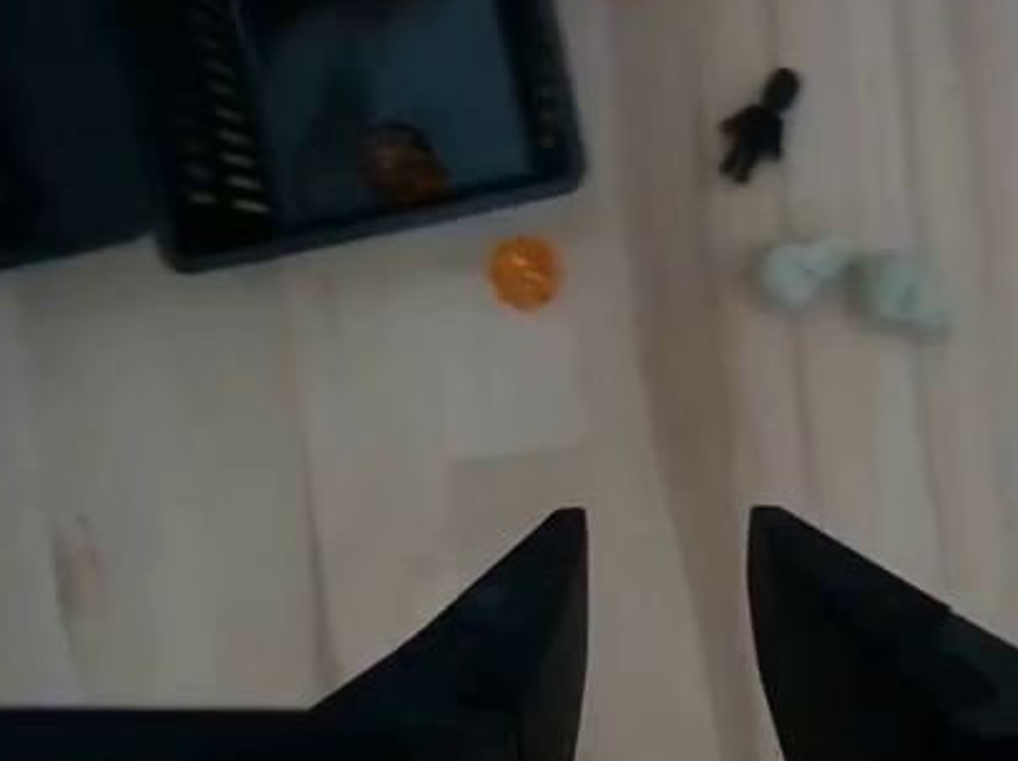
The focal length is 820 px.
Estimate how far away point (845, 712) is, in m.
0.07
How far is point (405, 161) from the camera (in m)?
0.25
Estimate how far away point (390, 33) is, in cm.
25.4
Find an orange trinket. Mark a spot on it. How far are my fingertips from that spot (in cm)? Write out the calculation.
Where the fingertips would meet: at (663, 544), depth ≈ 10.9 cm
Orange trinket: at (395, 159), depth ≈ 25.0 cm
Ahead = object depth - fingertip depth = 25.0 - 10.9 = 14.1 cm
Right of the fingertips ≈ -6.8 cm
Down from the fingertips ≈ -9.4 cm
Distance = √(ahead² + right² + down²) = √(14.1² + (-6.8)² + (-9.4)²) = 18.3 cm
